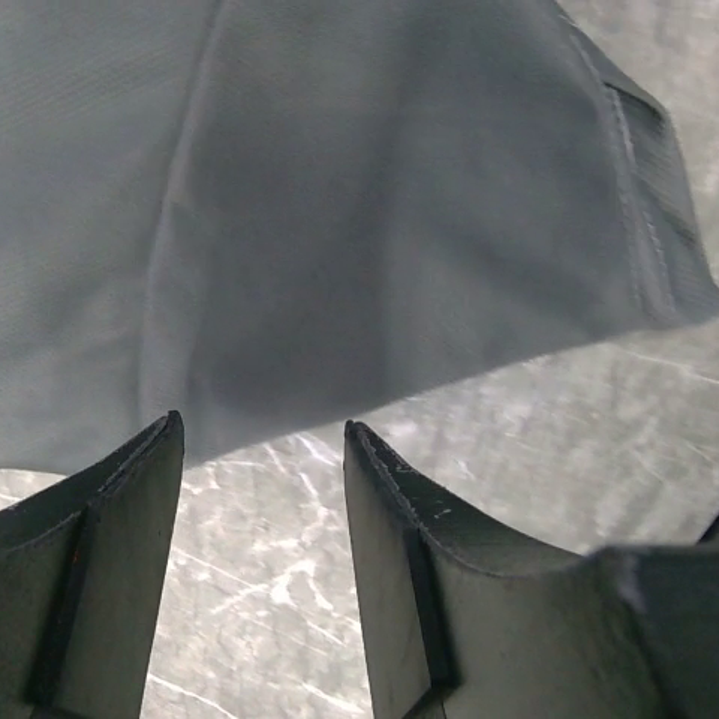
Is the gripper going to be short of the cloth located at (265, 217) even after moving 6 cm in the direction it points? No
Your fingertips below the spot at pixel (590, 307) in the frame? Yes
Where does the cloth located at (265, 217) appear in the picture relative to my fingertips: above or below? Above
